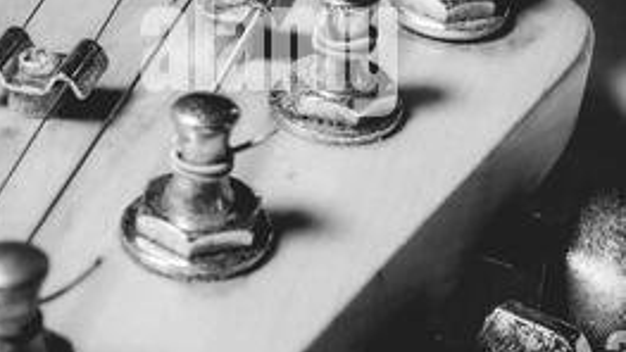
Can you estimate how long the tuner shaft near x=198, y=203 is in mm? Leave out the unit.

19

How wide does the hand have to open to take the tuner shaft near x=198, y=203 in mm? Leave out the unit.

13

